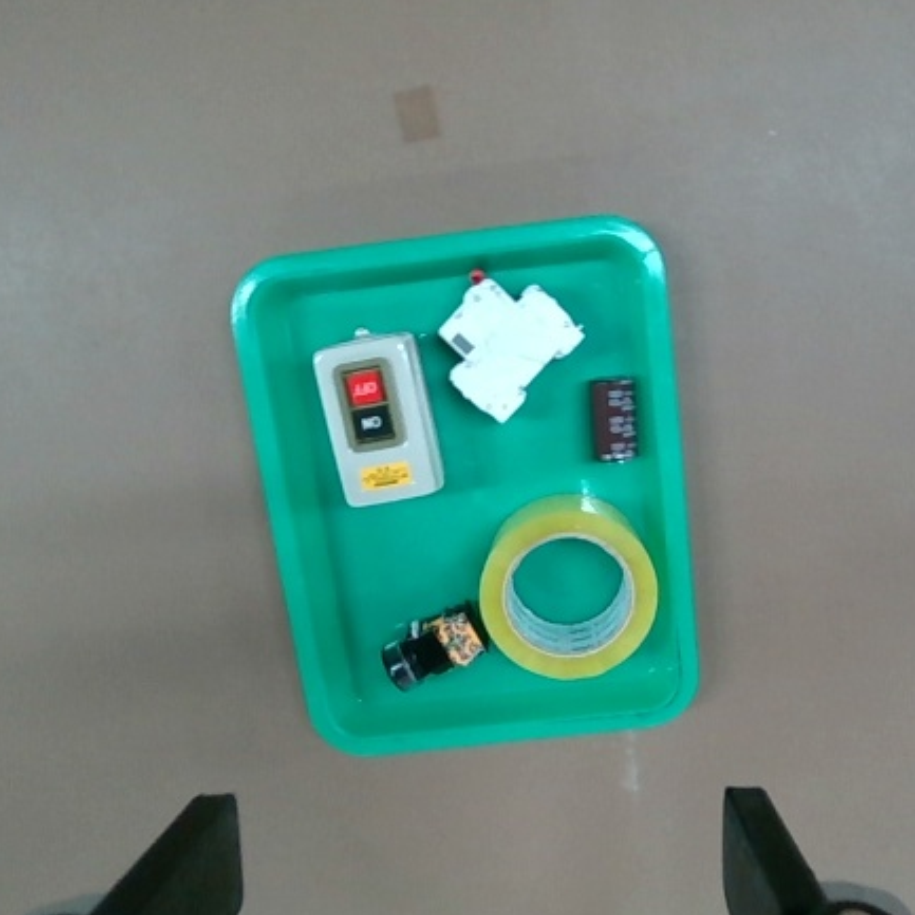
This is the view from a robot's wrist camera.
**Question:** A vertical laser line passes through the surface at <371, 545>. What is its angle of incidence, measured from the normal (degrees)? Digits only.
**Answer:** 1

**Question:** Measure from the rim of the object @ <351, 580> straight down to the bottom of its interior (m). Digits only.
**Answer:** 0.03

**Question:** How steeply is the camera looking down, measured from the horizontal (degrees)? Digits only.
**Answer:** 78

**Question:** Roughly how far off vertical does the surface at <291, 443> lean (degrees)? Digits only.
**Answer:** 29

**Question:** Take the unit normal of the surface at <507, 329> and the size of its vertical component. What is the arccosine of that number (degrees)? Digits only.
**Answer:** 4

